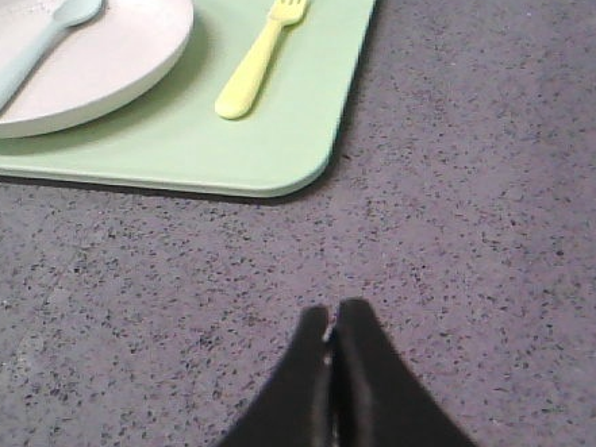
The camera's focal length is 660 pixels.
> From this vantage point, how far off is the spot at (52, 318) (centimetres)? Leave out the unit.
31.6
> how far away is the spot at (564, 259) from the camera in this shot
Answer in centimetres. Leave out the unit.
30.6
> Which is more close to camera, the spot at (125, 127) or the spot at (381, 189)?
spot at (381, 189)
> How far is the spot at (147, 222) from where the picture was taken (centimetres)? Leave out the unit.
35.1
> Could you estimate how far the spot at (585, 16) is from the camera (centimetres)? Leave out the unit.
44.6
> Would you say the spot at (3, 216) sits under 60 centimetres away from the camera? Reply YES or NO.
YES
> Roughly how far is the spot at (564, 259) from the spot at (52, 318) in the actual scene (centimetres)? Leave out the unit.
23.7
